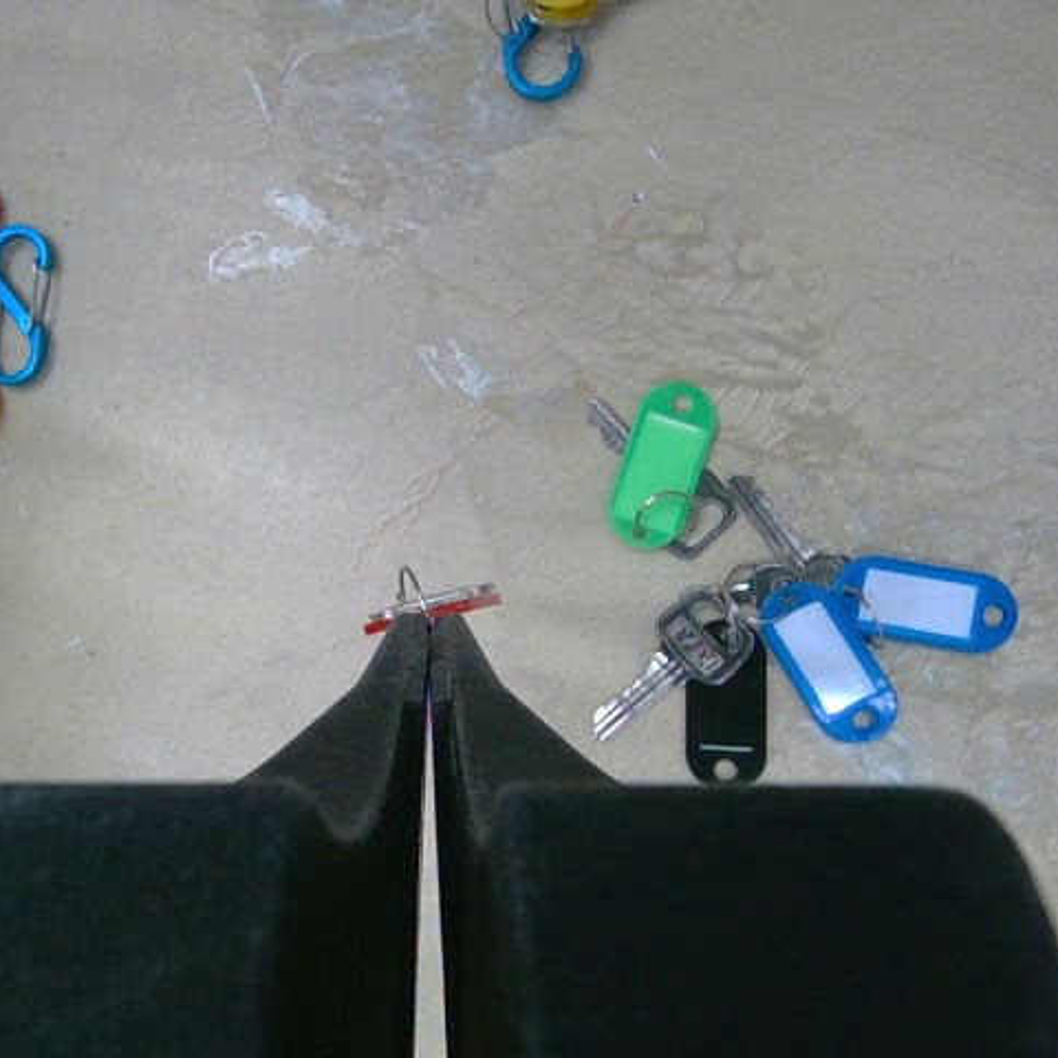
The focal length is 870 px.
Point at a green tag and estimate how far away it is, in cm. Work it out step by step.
Position in the image: (673, 430)
Edge pixels: (638, 544), (689, 382)
Apparent span = √((689 − 638)² + (544 − 382)²) = 170 px
True span ≈ 4.9 cm
Depth = focal length × true span / apparent span = 870 × 4.9 / 170 = 25.1 cm
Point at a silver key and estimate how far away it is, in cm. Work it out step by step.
Position in the image: (693, 655)
Edge pixels: (593, 732), (711, 633)
Apparent span = √((711 − 593)² + (732 − 633)²) = 154 px
True span ≈ 4.4 cm
Depth = focal length × true span / apparent span = 870 × 4.4 / 154 = 24.9 cm
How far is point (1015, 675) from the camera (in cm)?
23.5
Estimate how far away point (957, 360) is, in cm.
23.8
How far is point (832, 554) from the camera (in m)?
0.24
